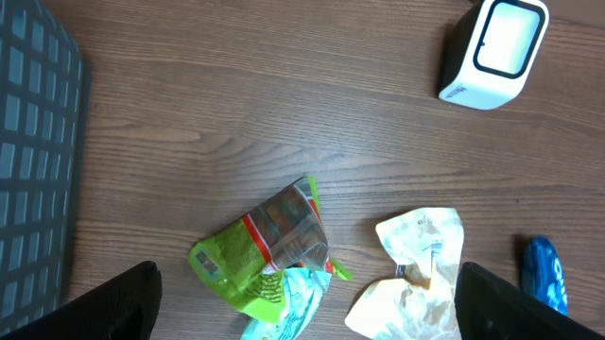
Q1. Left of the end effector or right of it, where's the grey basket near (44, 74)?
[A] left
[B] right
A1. [A]

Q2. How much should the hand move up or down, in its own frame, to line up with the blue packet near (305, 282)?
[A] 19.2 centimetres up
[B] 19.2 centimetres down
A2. [B]

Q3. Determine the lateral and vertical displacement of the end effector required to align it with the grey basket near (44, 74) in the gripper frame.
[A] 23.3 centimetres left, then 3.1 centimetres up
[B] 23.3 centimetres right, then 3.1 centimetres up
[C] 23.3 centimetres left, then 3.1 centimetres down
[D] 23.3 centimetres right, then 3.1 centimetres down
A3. [A]

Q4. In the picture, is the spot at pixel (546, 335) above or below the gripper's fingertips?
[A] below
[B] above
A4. [A]

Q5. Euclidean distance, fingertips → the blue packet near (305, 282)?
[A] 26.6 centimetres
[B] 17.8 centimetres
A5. [A]

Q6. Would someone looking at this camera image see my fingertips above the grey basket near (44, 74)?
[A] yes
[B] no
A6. [B]

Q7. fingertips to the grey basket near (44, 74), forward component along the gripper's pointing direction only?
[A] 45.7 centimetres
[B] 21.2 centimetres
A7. [B]

